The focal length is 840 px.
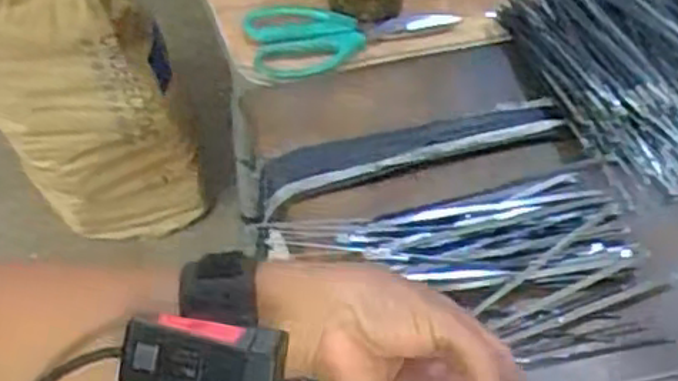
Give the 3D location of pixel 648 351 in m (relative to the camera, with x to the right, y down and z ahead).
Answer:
(0.195, 0.102, 0.514)

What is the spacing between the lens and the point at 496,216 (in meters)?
0.561

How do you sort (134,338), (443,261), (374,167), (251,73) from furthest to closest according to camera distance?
(251,73) > (374,167) > (443,261) > (134,338)

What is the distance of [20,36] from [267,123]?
521 mm

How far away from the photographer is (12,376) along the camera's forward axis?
0.383m

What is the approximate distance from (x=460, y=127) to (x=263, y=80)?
16.6cm

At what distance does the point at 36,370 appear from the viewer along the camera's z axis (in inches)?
15.14

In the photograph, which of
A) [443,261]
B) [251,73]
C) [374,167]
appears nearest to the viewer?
[443,261]

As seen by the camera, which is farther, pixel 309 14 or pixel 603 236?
pixel 309 14

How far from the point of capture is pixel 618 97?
60.8 cm

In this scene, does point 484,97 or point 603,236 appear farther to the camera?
point 484,97

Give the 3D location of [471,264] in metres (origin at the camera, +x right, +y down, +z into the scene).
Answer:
(0.086, 0.048, 0.535)

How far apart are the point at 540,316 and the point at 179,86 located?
3.535ft

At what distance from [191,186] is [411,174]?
2.507 feet

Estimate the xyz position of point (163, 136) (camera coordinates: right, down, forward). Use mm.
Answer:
(-247, -77, 1214)

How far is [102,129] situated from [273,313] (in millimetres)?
825

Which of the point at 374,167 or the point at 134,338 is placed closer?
the point at 134,338

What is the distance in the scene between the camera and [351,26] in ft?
2.367

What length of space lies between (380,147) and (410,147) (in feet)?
0.072

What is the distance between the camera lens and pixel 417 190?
597 mm

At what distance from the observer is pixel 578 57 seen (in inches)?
26.10

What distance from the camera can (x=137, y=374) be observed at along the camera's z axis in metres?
0.369

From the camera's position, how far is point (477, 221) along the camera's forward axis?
55.5cm
